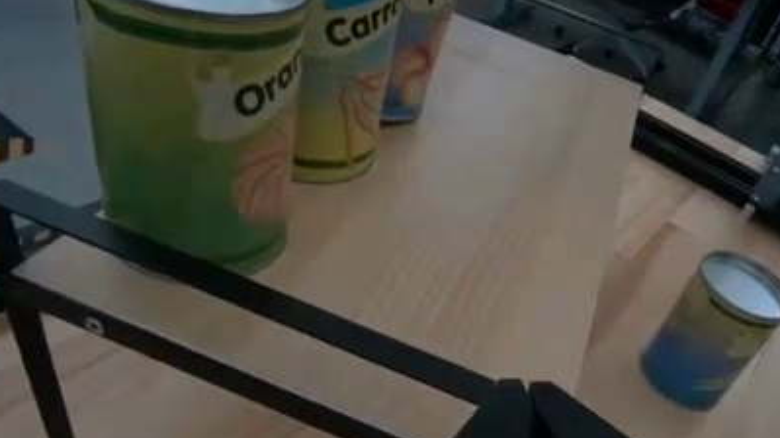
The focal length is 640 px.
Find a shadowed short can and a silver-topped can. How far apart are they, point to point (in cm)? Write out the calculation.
Shadowed short can: pixel (188, 14), depth ≈ 17.0 cm
Silver-topped can: pixel (736, 302), depth ≈ 40.8 cm
Difference across the image ≈ 25.7 cm
Depth difference = 40.8 - 17.0 = 23.8 cm
Total distance = √(difference across the image² + depth difference²) = √(25.7² + 23.8²) = 35.0 cm
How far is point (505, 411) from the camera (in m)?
0.091
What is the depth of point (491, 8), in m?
3.237
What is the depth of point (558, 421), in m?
0.087
